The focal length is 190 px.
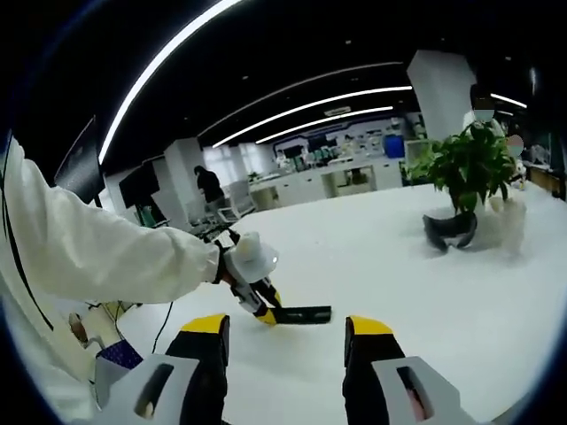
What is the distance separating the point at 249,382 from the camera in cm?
23.1

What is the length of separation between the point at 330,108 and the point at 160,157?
4.28m

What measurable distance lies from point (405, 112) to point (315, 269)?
16.147ft

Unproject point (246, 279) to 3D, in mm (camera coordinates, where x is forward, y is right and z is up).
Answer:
(294, -63, -86)

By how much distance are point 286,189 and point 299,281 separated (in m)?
2.38

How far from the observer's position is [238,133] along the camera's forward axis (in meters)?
4.13

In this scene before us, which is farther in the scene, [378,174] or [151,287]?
[378,174]

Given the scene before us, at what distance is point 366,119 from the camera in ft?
12.86

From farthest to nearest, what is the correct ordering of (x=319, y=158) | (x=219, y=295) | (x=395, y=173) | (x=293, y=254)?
(x=319, y=158) → (x=395, y=173) → (x=293, y=254) → (x=219, y=295)

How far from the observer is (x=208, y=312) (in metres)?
0.45

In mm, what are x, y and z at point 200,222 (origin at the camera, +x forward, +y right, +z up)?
(2666, -1293, 63)

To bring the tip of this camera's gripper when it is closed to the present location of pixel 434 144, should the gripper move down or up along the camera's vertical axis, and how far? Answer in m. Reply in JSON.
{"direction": "up", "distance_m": 0.304}

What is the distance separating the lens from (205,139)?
3884 mm

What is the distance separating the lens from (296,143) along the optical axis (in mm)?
4594

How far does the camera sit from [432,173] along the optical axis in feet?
1.39

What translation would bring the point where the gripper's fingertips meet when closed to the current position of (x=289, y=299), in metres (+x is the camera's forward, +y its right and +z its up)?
(0.292, -0.002, -0.117)

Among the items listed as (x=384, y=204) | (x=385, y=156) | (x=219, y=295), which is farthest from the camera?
(x=385, y=156)

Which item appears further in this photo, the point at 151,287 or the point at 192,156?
the point at 192,156

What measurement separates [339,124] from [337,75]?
1872 mm

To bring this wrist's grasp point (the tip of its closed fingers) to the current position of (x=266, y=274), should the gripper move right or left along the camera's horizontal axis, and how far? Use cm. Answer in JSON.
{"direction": "left", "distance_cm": 4.1}

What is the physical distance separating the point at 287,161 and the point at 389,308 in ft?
15.55

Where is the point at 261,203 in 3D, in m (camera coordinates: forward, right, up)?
(3.378, -0.426, 0.430)

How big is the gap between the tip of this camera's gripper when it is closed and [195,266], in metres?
0.21

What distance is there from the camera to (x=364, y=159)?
7.935ft

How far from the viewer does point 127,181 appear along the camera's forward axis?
1.43m

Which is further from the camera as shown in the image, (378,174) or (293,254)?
(378,174)

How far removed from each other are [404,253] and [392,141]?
8.066ft
